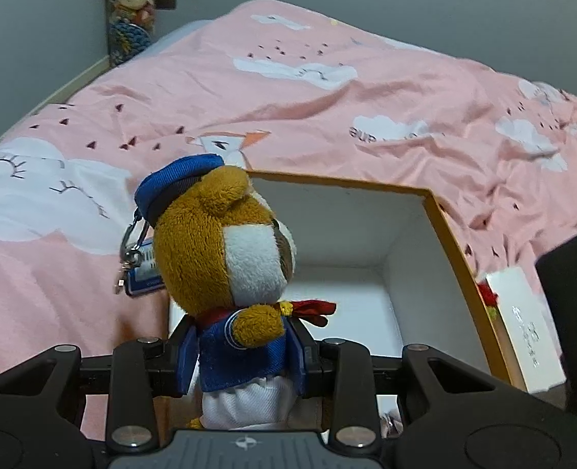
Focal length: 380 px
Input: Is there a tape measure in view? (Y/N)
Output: N.
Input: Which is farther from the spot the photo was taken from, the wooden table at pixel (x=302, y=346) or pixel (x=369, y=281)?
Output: Not in frame.
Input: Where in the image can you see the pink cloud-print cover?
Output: (x=295, y=97)
